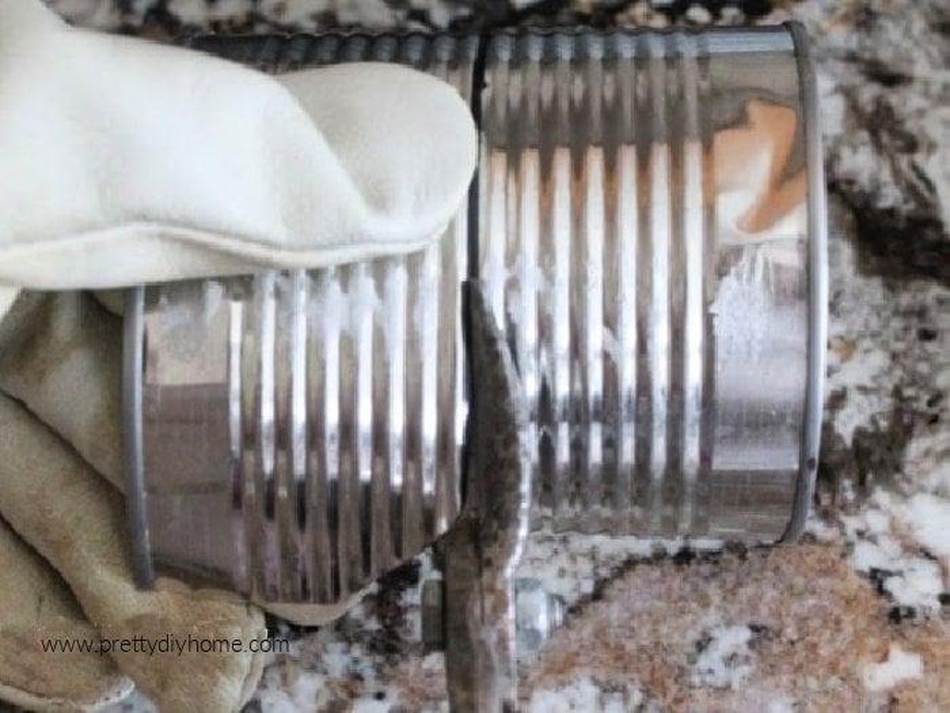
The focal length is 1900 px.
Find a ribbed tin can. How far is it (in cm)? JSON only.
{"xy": [577, 287], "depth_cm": 29.1}
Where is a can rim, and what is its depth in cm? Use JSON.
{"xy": [813, 283], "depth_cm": 28.7}
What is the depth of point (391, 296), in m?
0.292
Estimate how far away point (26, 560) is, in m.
0.315
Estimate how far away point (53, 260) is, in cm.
26.3
